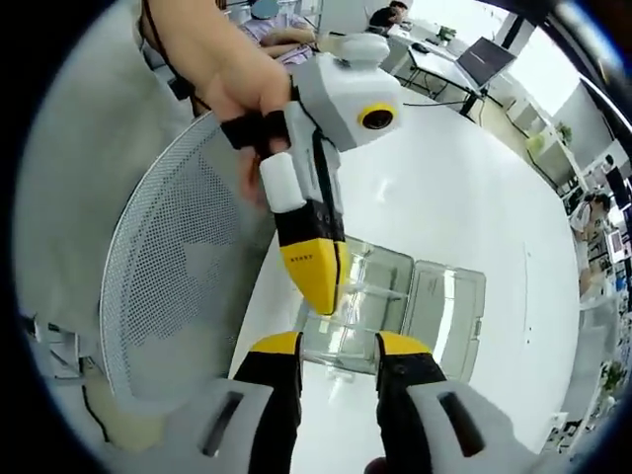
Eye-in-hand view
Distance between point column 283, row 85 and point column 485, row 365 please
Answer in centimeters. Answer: roughly 49.6 cm
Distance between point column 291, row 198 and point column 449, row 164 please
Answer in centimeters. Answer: roughly 47.1 cm
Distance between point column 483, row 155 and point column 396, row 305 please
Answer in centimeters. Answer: roughly 56.2 cm
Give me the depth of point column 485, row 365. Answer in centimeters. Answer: roughly 26.3 cm
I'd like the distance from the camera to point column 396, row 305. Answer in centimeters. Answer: roughly 26.7 cm
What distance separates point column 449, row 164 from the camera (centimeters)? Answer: roughly 42.4 cm
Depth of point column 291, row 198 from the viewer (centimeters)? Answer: roughly 10.4 cm
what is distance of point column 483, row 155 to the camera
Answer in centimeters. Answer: roughly 48.2 cm
